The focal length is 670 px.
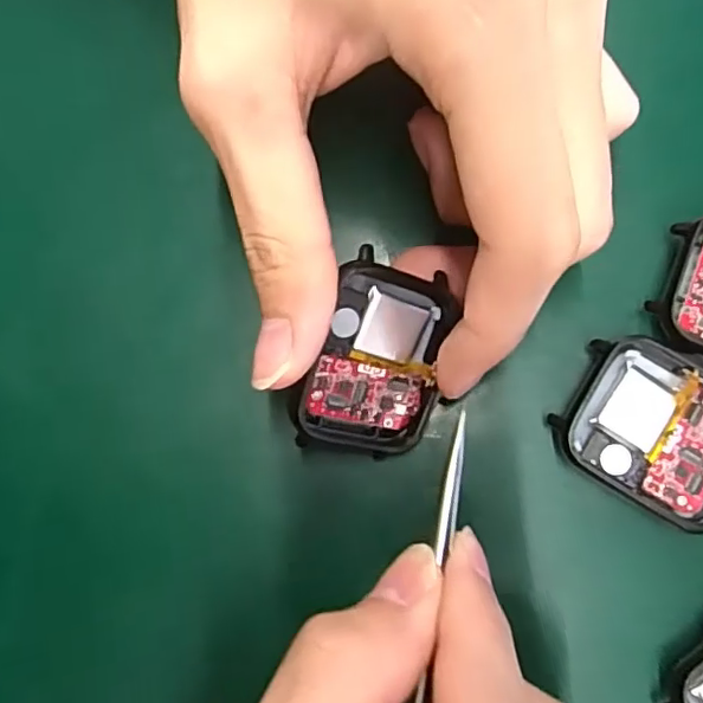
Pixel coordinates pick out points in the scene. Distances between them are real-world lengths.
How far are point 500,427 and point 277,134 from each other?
95mm

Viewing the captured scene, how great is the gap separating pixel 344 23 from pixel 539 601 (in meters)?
0.142

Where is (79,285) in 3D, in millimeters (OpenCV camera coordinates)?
(-76, -19, 190)

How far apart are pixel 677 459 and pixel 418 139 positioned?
4.06 inches

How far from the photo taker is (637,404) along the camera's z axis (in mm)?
165

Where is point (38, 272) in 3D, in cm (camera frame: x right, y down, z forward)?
(-8.7, -2.2, 19.1)

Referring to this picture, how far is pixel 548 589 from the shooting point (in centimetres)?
16.9

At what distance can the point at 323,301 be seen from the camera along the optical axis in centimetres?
14.3

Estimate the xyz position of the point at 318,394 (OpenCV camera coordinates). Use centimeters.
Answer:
(-0.7, 1.0, 15.9)

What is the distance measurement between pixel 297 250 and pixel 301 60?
3.8 cm

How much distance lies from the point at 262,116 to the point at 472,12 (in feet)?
0.158

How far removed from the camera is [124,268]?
0.622ft

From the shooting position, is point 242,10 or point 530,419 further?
point 530,419

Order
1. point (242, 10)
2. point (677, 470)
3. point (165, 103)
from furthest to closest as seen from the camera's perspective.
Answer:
point (165, 103)
point (677, 470)
point (242, 10)

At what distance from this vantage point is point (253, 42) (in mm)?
133

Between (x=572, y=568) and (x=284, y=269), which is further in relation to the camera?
(x=572, y=568)

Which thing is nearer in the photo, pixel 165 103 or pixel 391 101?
pixel 391 101

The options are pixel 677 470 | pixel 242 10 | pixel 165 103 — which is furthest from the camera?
pixel 165 103

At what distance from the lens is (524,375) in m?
0.178

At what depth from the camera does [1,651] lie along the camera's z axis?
0.578 feet

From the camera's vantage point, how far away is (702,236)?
0.170 meters

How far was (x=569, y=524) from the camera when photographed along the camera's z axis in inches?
6.74

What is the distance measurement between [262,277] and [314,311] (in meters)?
0.014
